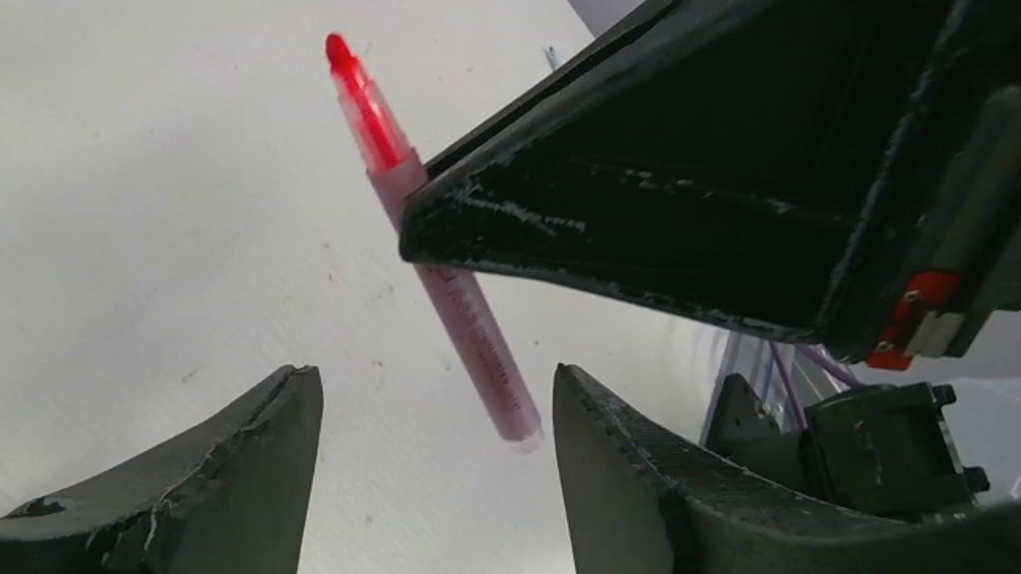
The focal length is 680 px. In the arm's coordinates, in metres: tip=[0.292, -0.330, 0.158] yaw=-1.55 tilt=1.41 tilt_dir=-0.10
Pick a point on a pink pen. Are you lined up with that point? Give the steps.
Pink pen: at (396, 174)
Spot straight below the gripper: (193, 491)
Error right in the image ~ -0.027 m, after correcting for the viewing angle (in raw pixels, the point is right of the landing spot)
Error up in the image ~ 0.030 m
Image right, in the arm's axes = (cos(yaw), sin(yaw)) = (cos(-1.55), sin(-1.55)) = (0.021, -1.000)
Image up, in the arm's axes = (-sin(yaw), cos(yaw)) = (1.000, 0.021)
Move = error right * image right + error up * image up = -0.027 * (0.021, -1.000) + 0.030 * (1.000, 0.021) = (0.029, 0.028) m
Target = tip + move = (0.292, -0.330) + (0.029, 0.028) = (0.321, -0.302) m
Length of the move = sqrt(0.029**2 + 0.028**2) = 0.040 m
Lined up (within 0.02 m)? 0.040 >= 0.02, so no
